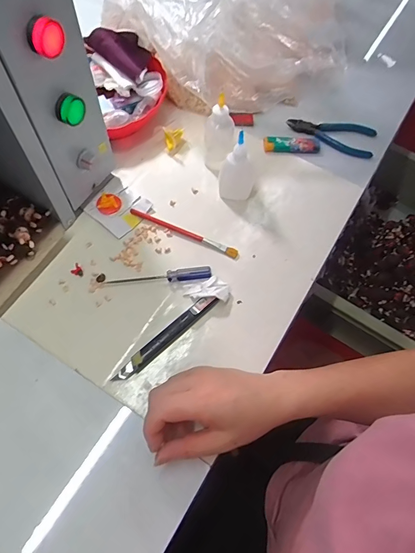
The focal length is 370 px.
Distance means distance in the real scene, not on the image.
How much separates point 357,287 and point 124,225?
48.9cm

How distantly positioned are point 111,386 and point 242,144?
299 mm

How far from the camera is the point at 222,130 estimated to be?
18.43 inches

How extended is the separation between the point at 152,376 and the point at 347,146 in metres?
0.413

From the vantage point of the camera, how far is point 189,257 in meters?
0.451

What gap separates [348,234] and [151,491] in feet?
1.986

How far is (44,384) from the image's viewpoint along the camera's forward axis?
0.382 m

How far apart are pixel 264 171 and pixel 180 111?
16.5cm

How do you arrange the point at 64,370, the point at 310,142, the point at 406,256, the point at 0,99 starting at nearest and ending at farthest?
the point at 0,99 < the point at 64,370 < the point at 310,142 < the point at 406,256

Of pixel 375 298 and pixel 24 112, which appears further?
pixel 375 298

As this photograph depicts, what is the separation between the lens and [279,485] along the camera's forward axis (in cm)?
46.7

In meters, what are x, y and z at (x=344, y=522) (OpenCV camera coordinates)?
(0.098, 0.176, 0.268)

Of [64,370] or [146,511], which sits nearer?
[146,511]

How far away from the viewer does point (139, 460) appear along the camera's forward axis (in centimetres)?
35.7

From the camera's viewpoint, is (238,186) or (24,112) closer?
(24,112)

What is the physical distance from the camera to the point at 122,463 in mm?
355

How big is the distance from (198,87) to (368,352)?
1.774ft

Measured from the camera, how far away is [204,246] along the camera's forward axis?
0.457 metres

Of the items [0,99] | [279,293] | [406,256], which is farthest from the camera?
[406,256]

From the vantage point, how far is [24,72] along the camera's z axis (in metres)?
0.307

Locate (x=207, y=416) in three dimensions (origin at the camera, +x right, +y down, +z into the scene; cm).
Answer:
(0.0, 11.9, 31.6)

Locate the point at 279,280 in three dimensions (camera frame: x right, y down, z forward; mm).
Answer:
(88, 5, 455)

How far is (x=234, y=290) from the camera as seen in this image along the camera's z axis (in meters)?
0.435
